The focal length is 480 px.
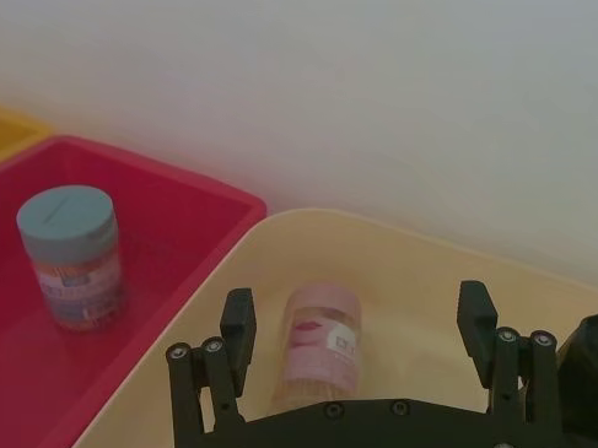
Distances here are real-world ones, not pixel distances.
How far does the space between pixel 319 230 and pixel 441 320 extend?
0.339 ft

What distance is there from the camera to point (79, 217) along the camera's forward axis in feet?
0.906

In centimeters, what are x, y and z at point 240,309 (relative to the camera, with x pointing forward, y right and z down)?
(16.3, -1.9, 2.8)

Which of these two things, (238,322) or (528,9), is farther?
(528,9)

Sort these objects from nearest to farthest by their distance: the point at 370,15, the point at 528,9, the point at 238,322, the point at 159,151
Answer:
the point at 238,322 < the point at 528,9 < the point at 370,15 < the point at 159,151

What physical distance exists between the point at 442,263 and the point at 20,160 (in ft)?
0.953

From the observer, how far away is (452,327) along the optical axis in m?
0.322

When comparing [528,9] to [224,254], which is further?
[224,254]

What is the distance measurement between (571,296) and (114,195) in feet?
1.048

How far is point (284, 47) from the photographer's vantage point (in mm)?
304

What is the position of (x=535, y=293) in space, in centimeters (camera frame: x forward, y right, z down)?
(29.0, 14.7, 4.4)

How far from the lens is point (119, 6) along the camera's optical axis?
339 millimetres

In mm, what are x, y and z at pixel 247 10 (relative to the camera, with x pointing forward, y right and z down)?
(301, -32, -134)

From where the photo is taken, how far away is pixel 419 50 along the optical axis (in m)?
0.267

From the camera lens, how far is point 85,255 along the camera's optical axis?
27.6 centimetres

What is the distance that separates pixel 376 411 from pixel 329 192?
0.250m

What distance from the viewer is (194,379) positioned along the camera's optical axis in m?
0.145

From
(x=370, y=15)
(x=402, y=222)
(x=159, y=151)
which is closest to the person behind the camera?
(x=370, y=15)

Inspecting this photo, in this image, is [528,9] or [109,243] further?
[109,243]

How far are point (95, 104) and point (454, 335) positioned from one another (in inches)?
12.96

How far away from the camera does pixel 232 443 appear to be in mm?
110

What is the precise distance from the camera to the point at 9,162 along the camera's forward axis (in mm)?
335

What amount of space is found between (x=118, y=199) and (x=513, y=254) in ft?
0.936
